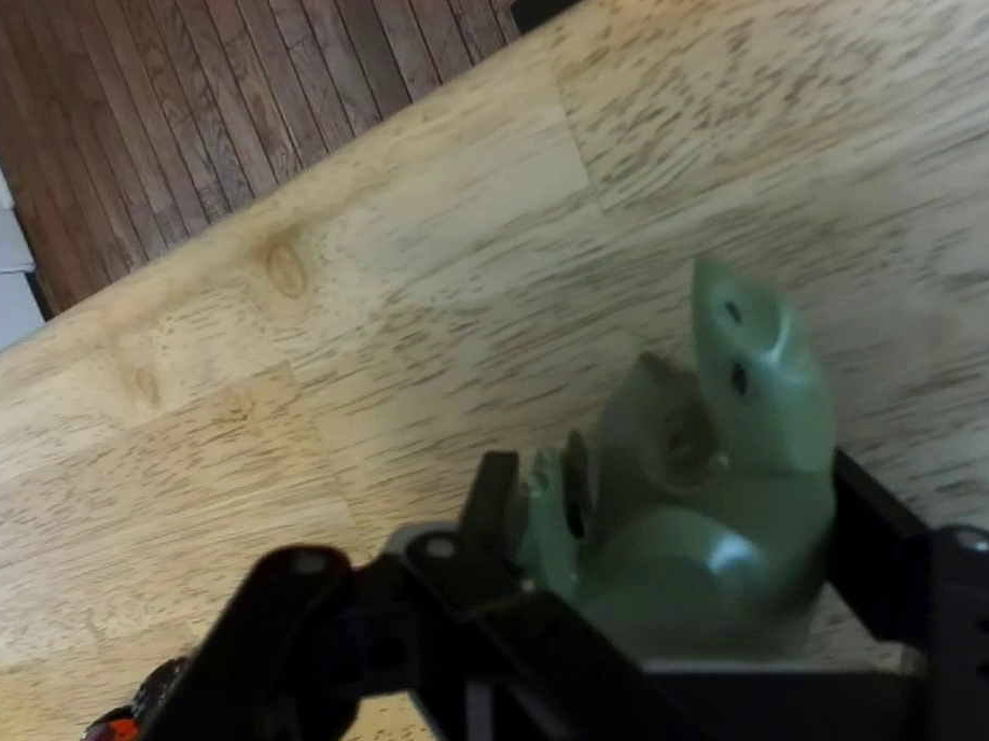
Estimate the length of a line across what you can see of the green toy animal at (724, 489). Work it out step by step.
Real size ≈ 5.0 cm
Edges: (610, 399), (824, 568)
Size in the image = √((824 − 610)² + (568 − 399)²) = 273 px
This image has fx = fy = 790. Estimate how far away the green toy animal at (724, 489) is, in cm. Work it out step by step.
Depth = focal length × real size ÷ size in the image = 790 × 5.0 ÷ 273 = 14.5 cm
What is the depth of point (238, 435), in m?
0.23
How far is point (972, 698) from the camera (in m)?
0.08
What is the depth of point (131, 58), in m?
1.46
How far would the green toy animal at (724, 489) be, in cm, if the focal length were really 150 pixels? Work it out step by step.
Depth = focal length × real size ÷ size in the image = 150 × 5.0 ÷ 273 = 2.7 cm
